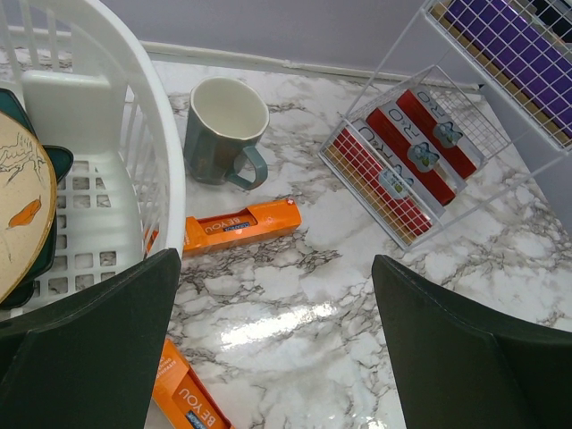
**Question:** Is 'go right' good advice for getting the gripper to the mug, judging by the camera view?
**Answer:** no

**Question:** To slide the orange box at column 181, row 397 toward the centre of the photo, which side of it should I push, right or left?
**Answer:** left

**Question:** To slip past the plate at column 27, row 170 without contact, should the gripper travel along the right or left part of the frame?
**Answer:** right

